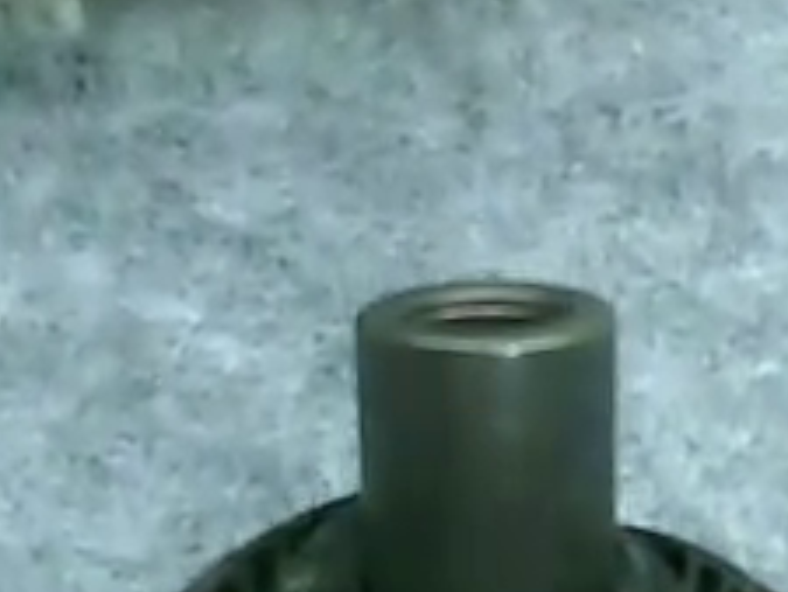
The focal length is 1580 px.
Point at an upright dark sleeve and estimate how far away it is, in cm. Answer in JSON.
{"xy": [488, 520], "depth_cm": 10.9}
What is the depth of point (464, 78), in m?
0.169
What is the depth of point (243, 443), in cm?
16.4
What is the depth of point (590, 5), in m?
0.170
